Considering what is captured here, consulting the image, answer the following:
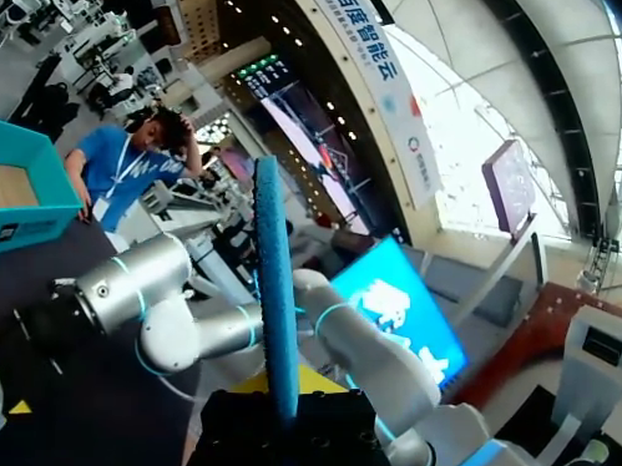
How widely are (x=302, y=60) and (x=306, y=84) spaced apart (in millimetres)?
816

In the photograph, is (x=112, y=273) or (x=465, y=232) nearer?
(x=112, y=273)

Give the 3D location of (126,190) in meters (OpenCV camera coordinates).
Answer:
(-0.921, -0.248, 1.089)

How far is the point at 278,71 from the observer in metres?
7.177

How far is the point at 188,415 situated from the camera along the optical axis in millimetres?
552

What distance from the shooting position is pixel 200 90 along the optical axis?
6.829 meters

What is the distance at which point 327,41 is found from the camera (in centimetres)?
560.6

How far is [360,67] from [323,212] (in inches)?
169.89

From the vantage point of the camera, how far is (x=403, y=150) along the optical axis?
22.776 ft

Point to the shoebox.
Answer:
(8, 228)

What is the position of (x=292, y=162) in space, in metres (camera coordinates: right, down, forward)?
(-0.518, -2.056, 7.482)

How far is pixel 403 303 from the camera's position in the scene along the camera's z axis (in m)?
1.459

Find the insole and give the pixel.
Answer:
(273, 334)

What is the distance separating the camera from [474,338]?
7.122ft

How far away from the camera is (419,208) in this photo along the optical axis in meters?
7.475

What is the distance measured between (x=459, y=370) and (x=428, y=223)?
6.884 metres

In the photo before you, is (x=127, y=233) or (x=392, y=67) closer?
(x=127, y=233)

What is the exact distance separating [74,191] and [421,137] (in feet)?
26.412

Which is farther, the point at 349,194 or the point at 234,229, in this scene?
the point at 349,194
